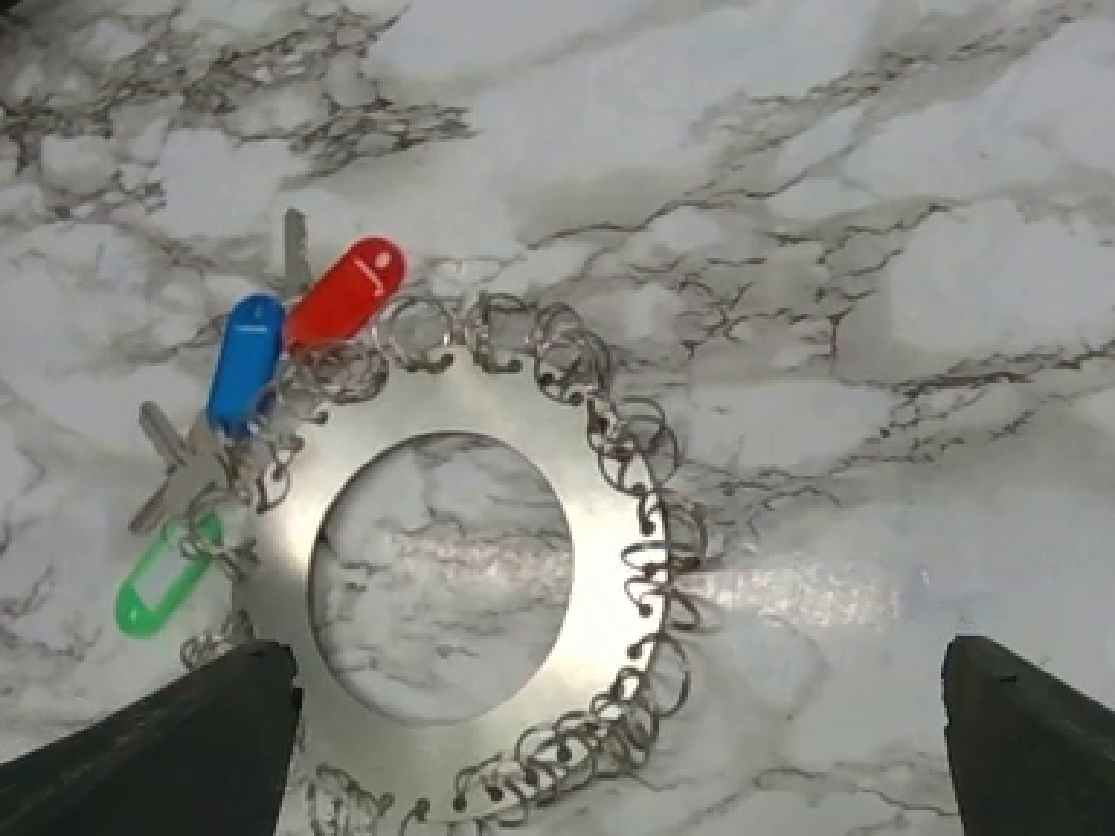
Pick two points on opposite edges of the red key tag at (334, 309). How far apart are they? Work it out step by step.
Actual span ≈ 4.5 cm
Edges: (299, 349), (393, 246)
Apparent span = sqrt((393 - 299)^2 + (349 - 246)^2) = 139 px
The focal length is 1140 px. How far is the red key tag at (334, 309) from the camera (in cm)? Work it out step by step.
Distance from the camera = focal length * actual span / apparent span = 1140 * 4.5 / 139 = 36.9 cm
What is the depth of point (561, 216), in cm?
34.5
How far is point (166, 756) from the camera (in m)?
0.111
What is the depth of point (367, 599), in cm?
34.4
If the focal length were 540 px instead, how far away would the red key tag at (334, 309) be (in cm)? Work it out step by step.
Distance from the camera = focal length * actual span / apparent span = 540 * 4.5 / 139 = 17.5 cm
